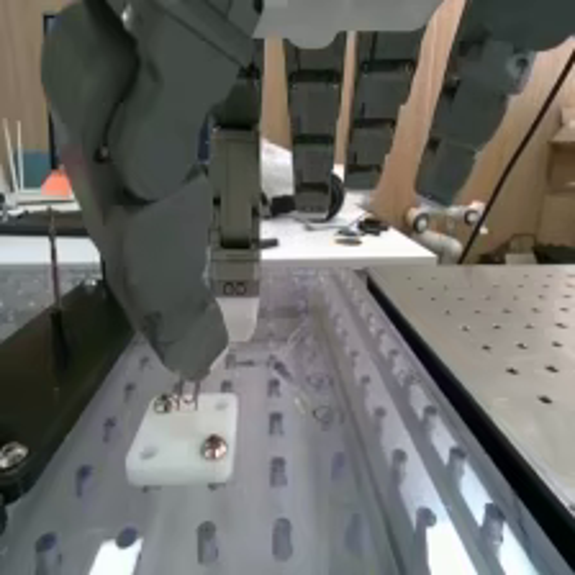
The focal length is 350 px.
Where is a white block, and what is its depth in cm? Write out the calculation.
Position in the image: (180, 453)
Opposite edges: (133, 441), (233, 438)
Apparent span = sqrt((233 - 133)**2 + (441 - 438)**2) = 100 px
Real span ~ 3.9 cm
Depth = focal length * real span / apparent span = 350 * 3.9 / 100 = 13.7 cm
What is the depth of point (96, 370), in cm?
18.0
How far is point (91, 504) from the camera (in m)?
0.120
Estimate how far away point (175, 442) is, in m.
0.136
